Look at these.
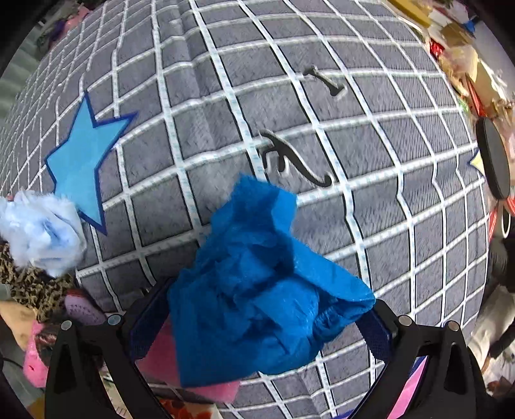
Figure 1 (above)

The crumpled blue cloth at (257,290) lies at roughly 6 cm from the camera.
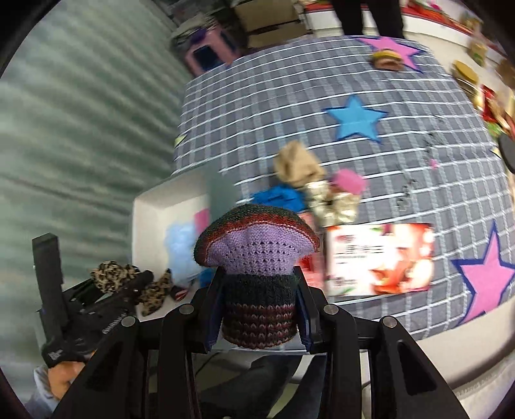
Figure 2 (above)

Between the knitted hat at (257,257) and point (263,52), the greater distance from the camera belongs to point (263,52).
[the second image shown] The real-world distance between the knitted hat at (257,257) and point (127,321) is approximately 7 cm.
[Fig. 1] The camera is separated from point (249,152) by 11 cm.
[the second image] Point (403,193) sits 27 cm from the camera.
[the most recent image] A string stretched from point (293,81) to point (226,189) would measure 32 cm.
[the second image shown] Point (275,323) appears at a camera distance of 8 cm.
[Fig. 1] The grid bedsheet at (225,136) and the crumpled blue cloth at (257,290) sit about 9 cm from each other.
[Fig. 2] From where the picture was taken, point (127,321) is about 6 cm away.
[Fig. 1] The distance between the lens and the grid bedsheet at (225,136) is 11 cm.
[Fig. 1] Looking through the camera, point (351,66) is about 10 cm away.
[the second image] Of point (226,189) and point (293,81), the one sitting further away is point (293,81).
